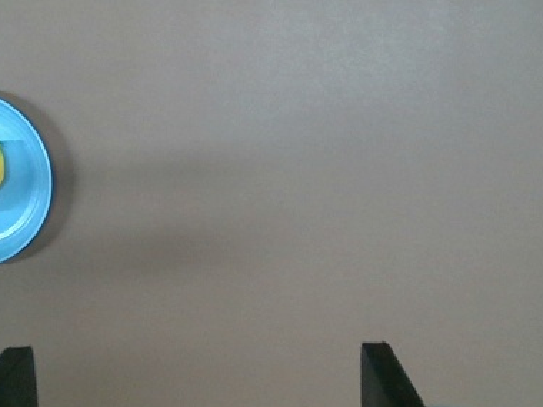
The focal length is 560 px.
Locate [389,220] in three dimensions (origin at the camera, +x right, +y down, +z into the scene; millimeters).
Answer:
(130, 18, 630)

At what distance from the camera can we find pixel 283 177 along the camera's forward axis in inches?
24.25

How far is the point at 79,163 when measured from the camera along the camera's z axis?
1.983 ft

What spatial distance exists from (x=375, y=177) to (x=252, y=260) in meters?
0.165

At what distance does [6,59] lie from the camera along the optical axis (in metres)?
0.579

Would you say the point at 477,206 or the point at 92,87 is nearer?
the point at 92,87

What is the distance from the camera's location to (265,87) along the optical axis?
596mm

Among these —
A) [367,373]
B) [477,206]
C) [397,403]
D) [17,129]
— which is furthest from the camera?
[477,206]

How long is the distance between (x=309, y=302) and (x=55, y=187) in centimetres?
31.5

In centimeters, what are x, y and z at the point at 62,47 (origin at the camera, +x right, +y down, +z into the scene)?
(-22.9, -17.0, 57.9)

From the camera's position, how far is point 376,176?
0.620 m

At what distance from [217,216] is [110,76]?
19.5cm

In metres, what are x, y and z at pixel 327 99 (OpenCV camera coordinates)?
(0.061, -0.114, 0.601)

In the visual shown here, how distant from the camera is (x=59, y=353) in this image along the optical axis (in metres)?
0.645

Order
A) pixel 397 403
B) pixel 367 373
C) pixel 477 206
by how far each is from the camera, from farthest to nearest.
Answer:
pixel 477 206 → pixel 367 373 → pixel 397 403

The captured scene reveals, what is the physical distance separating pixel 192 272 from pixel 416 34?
1.181 ft

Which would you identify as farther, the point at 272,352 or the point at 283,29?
the point at 272,352

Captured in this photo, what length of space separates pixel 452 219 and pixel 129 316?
38.1 centimetres

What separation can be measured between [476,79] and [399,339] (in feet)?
0.996

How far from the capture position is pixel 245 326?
64.7cm

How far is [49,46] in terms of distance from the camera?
0.578 metres

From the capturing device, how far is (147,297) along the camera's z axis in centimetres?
63.7
